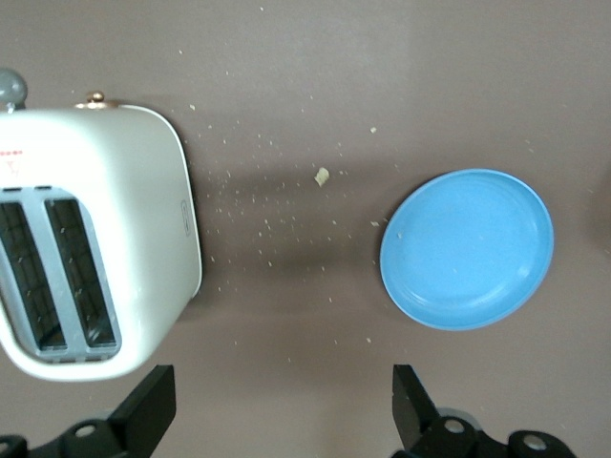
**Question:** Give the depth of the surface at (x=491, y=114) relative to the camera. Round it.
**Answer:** 0.40 metres

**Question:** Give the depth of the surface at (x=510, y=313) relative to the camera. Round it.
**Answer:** 0.48 metres

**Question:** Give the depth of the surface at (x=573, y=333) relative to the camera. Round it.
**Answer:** 0.49 metres

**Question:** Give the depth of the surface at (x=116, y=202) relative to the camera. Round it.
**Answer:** 0.27 metres

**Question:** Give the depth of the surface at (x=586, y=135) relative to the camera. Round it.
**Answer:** 0.41 metres

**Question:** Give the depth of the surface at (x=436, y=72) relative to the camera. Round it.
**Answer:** 0.39 metres

